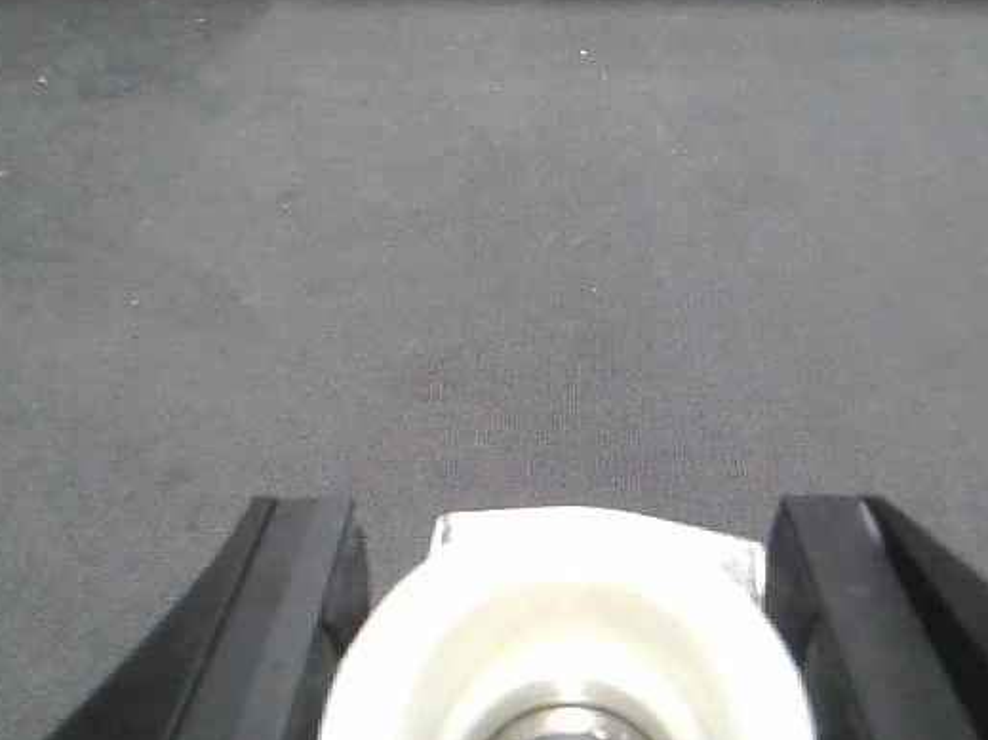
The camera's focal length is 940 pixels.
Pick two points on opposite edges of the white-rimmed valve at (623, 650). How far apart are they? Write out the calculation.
Actual size ≈ 4.0 cm
Opposite edges: (349, 650), (787, 650)
Apparent size = 787 − 349 = 438 px
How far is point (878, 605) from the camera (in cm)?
8.8
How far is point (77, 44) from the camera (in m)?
0.728
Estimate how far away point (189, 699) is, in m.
0.077
